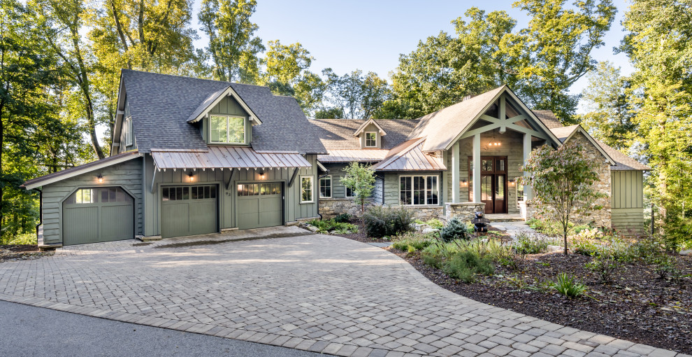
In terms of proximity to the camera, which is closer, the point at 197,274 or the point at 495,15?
the point at 197,274

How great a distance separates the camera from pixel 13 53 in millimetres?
15250

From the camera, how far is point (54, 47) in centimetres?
1917

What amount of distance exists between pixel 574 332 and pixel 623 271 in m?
3.68

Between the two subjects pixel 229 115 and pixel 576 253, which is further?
pixel 229 115

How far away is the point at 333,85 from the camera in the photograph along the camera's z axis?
118 feet

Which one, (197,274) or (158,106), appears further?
(158,106)

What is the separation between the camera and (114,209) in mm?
12969

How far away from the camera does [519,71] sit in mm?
30031

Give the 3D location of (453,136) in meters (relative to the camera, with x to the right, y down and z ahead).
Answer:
(5.11, -1.97, 17.14)

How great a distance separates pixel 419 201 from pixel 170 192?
11573 millimetres

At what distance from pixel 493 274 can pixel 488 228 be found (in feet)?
27.6

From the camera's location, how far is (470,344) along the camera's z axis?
431 centimetres

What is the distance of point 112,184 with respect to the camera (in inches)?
500

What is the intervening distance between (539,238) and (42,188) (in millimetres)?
16379

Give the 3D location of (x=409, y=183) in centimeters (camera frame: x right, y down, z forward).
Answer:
(327, 27, 1872)

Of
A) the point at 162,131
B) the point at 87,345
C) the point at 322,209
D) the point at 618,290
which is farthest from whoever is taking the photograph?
the point at 322,209

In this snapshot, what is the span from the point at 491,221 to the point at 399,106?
16.9 meters

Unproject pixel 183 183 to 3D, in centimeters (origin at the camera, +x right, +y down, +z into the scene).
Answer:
(-617, 17, 1374)

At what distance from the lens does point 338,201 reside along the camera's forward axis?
21.0m

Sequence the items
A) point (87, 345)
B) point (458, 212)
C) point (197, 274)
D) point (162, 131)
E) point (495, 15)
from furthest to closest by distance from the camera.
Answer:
point (495, 15), point (458, 212), point (162, 131), point (197, 274), point (87, 345)

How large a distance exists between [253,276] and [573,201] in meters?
8.10

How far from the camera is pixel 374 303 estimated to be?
6.01 m
